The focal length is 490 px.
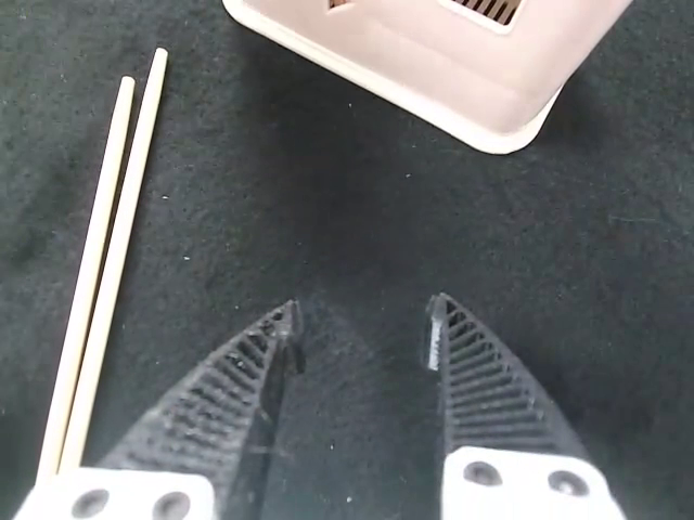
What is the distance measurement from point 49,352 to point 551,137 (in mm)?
198

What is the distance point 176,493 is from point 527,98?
0.145 metres

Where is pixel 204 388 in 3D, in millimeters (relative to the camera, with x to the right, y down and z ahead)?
(-28, 28, 102)

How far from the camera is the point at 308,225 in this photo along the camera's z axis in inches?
7.10

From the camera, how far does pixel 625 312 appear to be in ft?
0.573

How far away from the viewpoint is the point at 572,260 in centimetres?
17.9

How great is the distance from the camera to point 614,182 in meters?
0.188

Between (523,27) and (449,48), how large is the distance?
1.13 inches

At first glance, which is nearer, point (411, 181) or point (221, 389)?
point (221, 389)

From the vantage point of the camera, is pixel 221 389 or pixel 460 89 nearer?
pixel 221 389

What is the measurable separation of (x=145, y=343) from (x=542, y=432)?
0.130 metres

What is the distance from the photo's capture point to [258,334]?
12.1 cm

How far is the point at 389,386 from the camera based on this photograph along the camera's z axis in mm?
166

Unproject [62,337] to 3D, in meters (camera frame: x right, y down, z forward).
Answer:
(-0.095, 0.028, 0.168)

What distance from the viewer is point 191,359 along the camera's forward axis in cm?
16.7

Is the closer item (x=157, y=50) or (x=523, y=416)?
(x=523, y=416)

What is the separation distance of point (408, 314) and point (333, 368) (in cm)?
3.2

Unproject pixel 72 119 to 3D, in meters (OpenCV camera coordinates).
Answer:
(-0.103, -0.051, 0.189)

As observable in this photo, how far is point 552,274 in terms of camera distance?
0.583 ft

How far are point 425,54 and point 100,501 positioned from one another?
154mm

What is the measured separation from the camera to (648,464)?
0.528 feet
